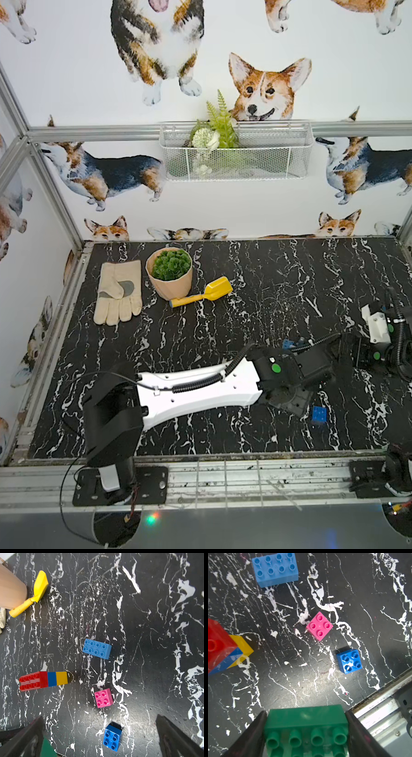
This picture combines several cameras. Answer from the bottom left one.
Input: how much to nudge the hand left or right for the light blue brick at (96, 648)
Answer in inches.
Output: About 0.5 inches left.
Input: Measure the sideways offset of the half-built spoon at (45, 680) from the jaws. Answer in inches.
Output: That's 4.7 inches left.
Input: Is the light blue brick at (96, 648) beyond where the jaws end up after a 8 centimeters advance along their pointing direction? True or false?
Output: True.
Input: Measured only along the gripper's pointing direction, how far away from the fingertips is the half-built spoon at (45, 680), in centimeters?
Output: 12.9 centimeters or so.
